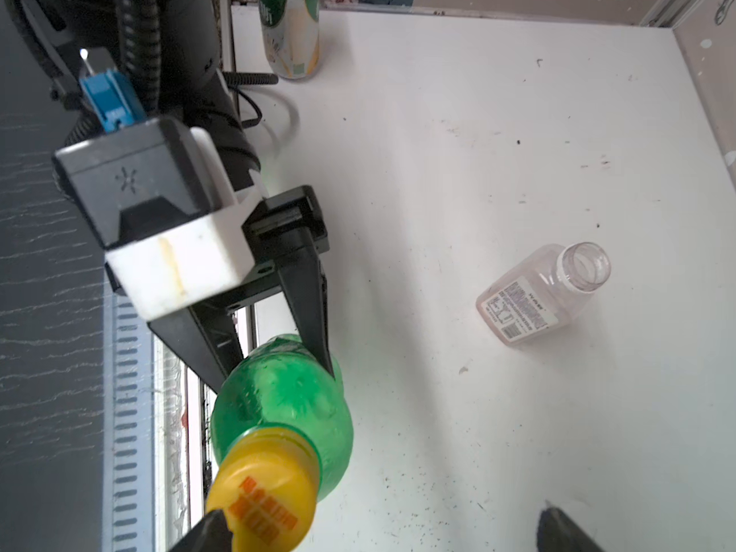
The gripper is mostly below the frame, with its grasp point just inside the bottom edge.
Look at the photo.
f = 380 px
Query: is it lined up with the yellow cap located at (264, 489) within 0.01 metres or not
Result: No
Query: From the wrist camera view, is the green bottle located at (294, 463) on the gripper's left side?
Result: Yes
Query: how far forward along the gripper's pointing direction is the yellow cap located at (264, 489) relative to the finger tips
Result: 0.8 centimetres ahead.
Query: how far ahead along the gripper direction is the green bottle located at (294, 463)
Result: 1.4 centimetres along the approach axis.
